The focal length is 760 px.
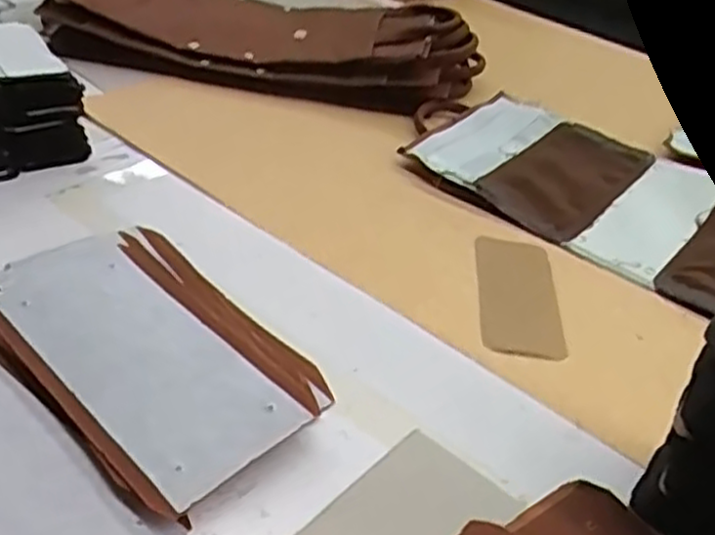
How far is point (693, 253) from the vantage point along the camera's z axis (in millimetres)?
759

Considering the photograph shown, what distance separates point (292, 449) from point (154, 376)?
0.11 metres

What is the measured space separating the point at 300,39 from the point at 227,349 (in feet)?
2.11

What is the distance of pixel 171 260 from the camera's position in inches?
25.94

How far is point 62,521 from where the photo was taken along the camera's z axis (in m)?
0.45

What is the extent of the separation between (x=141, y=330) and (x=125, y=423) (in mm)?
75

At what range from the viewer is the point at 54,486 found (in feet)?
1.54

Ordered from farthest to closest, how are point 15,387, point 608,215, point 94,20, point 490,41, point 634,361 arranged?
point 490,41
point 94,20
point 608,215
point 634,361
point 15,387

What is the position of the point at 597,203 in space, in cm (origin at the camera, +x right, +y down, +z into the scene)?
(25.8, -6.9, 81.2)

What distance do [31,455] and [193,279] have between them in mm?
196

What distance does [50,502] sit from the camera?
45.8cm

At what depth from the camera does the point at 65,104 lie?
29.57 inches

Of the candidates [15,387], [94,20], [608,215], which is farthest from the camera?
[94,20]

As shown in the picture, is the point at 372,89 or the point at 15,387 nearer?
the point at 15,387

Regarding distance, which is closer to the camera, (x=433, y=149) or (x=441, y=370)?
(x=441, y=370)

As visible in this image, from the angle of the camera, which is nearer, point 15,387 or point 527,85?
point 15,387

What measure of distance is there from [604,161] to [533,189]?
0.402 feet

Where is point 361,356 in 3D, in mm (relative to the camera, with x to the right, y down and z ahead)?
(3, 71, 598)

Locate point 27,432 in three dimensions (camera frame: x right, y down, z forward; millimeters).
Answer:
(-218, 110, 500)

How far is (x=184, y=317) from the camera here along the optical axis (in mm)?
564

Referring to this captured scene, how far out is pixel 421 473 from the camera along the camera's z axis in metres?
0.51

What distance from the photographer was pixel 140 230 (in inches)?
26.83

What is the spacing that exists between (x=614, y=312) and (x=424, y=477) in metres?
0.27
